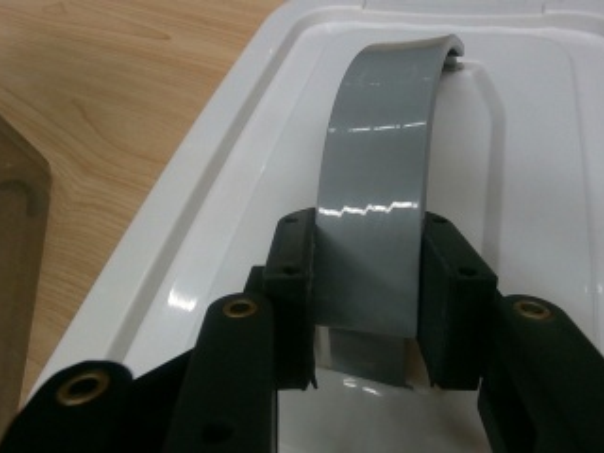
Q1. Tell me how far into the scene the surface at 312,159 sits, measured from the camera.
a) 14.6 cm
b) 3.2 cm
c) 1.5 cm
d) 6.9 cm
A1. a

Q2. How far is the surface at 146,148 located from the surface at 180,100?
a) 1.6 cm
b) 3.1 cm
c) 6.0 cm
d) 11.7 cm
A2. b

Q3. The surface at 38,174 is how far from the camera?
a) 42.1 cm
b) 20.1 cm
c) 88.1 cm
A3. b

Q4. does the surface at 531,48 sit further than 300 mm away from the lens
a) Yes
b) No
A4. b

